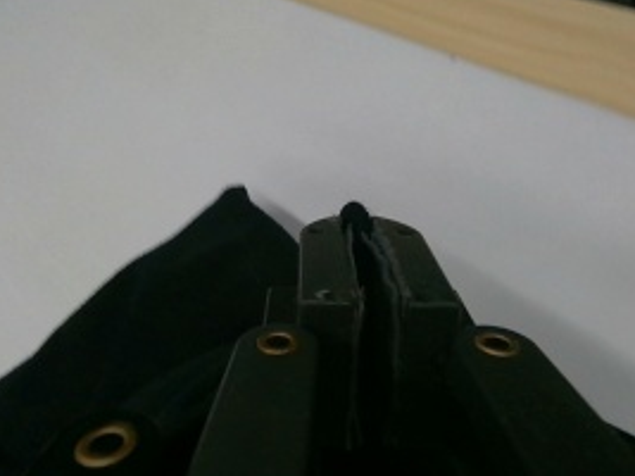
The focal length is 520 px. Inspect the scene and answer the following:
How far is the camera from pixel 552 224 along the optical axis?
19.6 centimetres

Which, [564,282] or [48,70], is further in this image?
[48,70]

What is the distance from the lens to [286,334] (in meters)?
0.073

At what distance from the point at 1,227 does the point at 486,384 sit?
0.255m

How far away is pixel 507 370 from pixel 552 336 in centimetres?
12.1

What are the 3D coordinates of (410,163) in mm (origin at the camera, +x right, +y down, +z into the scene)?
(40, -32, 224)

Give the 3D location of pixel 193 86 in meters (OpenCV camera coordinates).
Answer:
(-0.068, -0.083, 0.279)

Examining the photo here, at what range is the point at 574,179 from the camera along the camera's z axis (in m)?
0.205

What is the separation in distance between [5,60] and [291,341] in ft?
1.160

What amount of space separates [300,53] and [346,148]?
77mm

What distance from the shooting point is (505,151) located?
218 millimetres

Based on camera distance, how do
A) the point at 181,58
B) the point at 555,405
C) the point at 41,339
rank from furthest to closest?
the point at 181,58 → the point at 41,339 → the point at 555,405

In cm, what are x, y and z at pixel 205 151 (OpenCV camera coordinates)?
(-5.5, -4.2, 25.0)

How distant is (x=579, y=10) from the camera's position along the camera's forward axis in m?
0.290

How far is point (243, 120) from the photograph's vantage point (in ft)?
0.843

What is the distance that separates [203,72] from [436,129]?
0.136 meters

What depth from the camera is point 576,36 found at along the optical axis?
0.915 ft

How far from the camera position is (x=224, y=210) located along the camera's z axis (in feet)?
0.715

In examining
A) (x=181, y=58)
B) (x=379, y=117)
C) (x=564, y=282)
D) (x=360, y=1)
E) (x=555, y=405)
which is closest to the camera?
(x=555, y=405)

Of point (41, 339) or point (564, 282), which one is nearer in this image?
point (564, 282)

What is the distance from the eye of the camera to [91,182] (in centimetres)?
25.3

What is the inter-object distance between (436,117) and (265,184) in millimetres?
84

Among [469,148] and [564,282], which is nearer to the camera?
[564,282]
